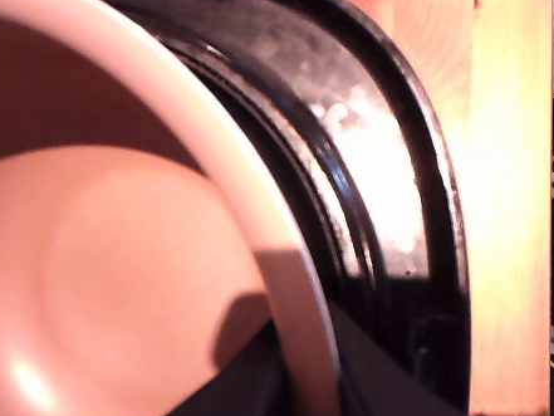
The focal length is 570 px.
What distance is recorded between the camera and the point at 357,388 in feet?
0.301

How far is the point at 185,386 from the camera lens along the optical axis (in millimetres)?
170

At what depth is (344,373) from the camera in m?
0.098

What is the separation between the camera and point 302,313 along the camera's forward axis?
97 mm

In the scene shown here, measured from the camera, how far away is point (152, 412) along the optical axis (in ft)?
0.560

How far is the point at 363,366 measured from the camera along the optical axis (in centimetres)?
9.9

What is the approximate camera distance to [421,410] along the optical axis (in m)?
0.084

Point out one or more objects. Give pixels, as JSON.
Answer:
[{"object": "pot", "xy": [69, 267]}]

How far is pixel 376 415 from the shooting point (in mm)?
83
